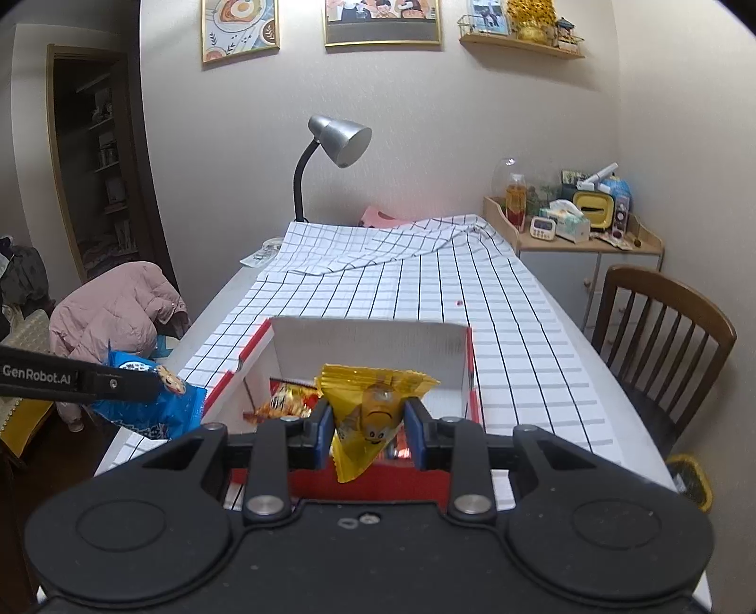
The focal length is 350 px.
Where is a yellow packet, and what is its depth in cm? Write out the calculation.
Pixel: (366, 397)
Edge pixels: (320, 375), (394, 436)
Apparent size = √((394 − 320)² + (436 − 375)²) = 96 px
Actual size ≈ 3.9 cm
Depth = focal length × actual size / apparent size = 350 × 3.9 / 96 = 14.2 cm
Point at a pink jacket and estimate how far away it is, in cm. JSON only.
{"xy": [116, 308], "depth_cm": 93.0}
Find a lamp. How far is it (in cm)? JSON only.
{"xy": [345, 139], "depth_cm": 82.5}
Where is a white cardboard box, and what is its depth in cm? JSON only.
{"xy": [287, 348], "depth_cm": 50.6}
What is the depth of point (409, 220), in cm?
123.0
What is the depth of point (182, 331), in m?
1.22
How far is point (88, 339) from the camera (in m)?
0.84
